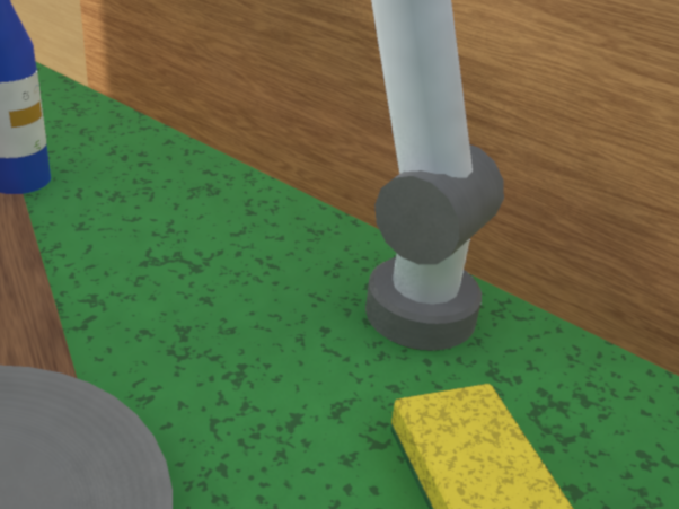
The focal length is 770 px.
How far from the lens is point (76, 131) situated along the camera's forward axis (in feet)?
2.896

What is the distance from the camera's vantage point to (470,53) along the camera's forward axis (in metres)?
0.821

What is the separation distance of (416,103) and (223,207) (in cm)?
29.8

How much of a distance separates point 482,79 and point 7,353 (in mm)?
539

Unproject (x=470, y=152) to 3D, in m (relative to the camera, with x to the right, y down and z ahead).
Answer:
(0.100, -0.077, 0.584)

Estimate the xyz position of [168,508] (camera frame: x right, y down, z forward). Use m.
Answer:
(-0.100, 0.148, 0.454)

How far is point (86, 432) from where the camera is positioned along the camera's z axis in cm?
50.0

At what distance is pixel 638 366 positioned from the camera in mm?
622

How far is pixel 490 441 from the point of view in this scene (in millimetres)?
502

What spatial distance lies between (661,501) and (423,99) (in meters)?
0.310

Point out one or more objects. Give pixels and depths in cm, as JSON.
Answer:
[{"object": "sponge", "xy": [479, 474], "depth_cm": 47.9}, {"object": "bottle", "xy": [2, 77], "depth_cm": 68.9}]

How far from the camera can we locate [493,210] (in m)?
0.591

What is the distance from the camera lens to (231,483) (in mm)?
493

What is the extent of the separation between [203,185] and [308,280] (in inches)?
7.60

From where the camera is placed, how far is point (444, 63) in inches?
20.68
